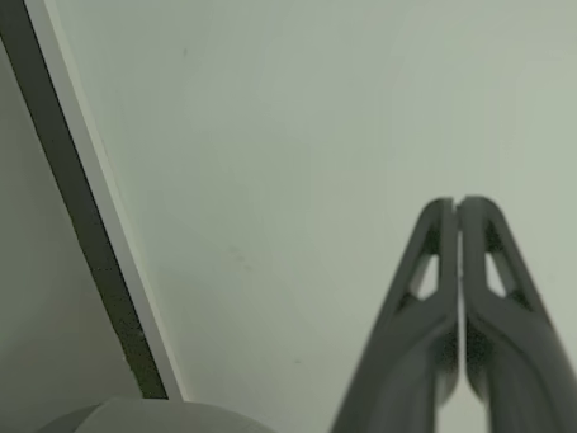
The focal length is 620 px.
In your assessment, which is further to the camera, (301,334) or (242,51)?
(301,334)

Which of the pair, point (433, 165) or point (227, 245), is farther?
point (227, 245)

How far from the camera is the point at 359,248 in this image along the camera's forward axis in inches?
29.46

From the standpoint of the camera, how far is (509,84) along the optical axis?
23.09 inches

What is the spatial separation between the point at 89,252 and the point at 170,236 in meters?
0.102

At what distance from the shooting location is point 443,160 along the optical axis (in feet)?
2.144

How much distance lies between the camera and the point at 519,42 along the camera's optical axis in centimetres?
56.0

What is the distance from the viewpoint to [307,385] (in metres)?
0.911

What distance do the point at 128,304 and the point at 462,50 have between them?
53.9cm

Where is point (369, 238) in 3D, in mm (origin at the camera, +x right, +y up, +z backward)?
(97, -26, -738)

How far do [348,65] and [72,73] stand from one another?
11.40 inches

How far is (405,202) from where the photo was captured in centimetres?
69.4

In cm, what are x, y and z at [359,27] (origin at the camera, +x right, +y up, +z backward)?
(6.8, 18.4, -59.4)

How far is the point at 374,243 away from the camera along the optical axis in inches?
29.14

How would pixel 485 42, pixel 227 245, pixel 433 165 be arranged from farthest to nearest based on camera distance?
pixel 227 245 > pixel 433 165 > pixel 485 42

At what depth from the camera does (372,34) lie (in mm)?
595

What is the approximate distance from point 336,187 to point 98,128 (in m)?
0.266

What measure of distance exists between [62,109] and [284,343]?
394 mm

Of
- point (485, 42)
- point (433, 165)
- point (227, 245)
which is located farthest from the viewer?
point (227, 245)

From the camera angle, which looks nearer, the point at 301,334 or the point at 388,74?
the point at 388,74

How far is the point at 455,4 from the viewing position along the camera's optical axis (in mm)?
556

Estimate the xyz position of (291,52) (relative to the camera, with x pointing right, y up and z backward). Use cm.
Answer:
(0.4, 16.4, -62.6)

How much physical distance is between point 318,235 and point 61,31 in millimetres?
342
